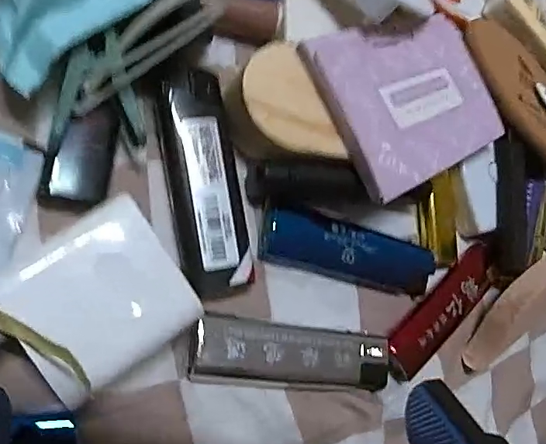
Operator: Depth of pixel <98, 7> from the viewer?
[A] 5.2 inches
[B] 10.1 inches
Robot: A
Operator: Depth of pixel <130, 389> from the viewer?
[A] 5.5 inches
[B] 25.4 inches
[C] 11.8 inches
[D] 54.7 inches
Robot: A
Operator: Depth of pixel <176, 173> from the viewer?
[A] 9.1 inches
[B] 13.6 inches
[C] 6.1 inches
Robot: C
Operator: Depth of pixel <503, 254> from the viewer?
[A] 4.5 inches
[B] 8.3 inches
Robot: B
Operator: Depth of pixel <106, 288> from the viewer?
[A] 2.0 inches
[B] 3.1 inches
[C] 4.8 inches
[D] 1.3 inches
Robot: C
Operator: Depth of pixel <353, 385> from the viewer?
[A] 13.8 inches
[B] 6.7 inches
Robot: B
